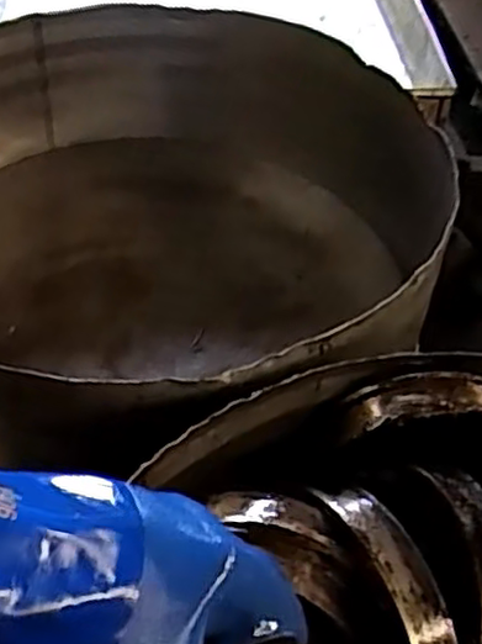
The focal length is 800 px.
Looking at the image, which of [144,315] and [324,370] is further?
[144,315]

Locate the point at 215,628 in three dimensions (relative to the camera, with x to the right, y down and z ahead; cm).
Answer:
(-1.2, 13.0, 34.4)

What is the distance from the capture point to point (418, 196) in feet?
3.016

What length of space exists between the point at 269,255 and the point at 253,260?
2.0cm

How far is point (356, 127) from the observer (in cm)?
93.2

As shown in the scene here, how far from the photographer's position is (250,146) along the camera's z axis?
1045mm

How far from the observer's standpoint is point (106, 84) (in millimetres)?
1021

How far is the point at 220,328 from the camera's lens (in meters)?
0.843

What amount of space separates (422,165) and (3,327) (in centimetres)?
48.6

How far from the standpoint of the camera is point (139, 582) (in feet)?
1.054

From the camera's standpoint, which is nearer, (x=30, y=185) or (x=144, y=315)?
(x=144, y=315)

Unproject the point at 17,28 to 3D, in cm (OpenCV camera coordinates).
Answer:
(-25.7, -33.7, 89.8)

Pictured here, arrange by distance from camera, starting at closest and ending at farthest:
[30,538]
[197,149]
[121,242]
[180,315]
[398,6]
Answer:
[30,538] < [180,315] < [121,242] < [197,149] < [398,6]

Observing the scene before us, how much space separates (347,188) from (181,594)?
0.731 meters

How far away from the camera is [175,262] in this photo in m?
0.950

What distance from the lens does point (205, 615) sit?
0.328 metres

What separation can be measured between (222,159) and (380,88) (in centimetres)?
26.1

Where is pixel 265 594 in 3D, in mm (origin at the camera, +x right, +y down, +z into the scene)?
(10, 115, 345)

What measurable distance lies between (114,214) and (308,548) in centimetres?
62.5

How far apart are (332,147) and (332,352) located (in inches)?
17.41

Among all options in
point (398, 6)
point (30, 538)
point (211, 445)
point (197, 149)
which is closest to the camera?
point (30, 538)

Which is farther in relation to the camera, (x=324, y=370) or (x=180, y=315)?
(x=180, y=315)

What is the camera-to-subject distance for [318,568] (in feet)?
1.612
